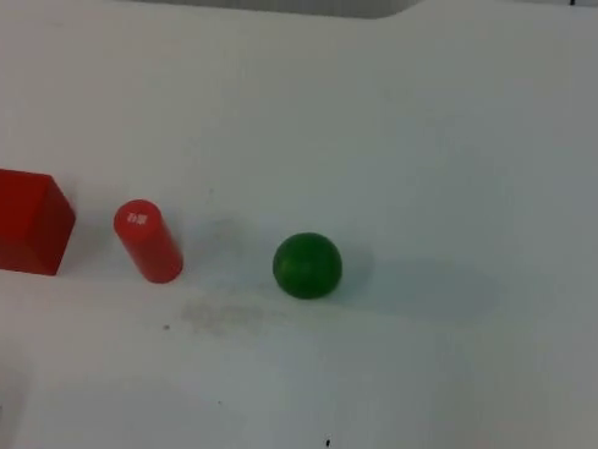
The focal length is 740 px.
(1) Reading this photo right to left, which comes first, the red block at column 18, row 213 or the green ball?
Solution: the green ball
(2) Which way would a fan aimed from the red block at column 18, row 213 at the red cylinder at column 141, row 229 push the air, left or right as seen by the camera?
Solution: right
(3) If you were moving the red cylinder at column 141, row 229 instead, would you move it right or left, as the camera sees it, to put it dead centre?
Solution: right
